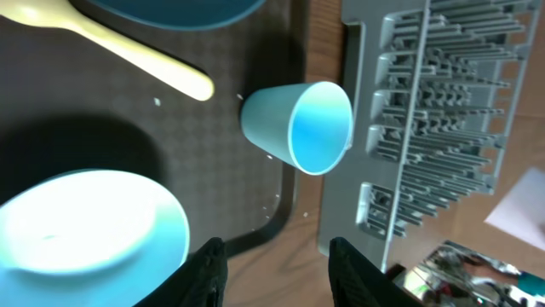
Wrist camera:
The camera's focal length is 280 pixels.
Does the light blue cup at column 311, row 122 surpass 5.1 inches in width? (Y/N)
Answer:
N.
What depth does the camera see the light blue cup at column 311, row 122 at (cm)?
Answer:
About 27.0 centimetres.
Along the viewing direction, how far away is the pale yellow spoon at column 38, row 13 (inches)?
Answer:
Its depth is about 6.4 inches.
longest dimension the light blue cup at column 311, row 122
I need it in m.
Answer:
It's about 0.099 metres long.
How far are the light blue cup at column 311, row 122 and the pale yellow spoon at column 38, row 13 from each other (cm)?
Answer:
I get 21.2 centimetres.
